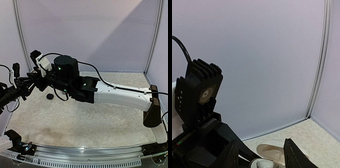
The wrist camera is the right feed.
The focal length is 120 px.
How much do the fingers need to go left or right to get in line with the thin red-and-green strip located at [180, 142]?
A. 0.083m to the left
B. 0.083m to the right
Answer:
A. 0.083m to the left
